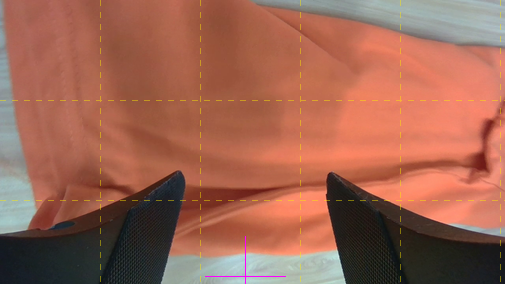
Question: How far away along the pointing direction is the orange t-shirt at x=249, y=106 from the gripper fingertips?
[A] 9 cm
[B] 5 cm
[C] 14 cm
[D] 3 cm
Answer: [B] 5 cm

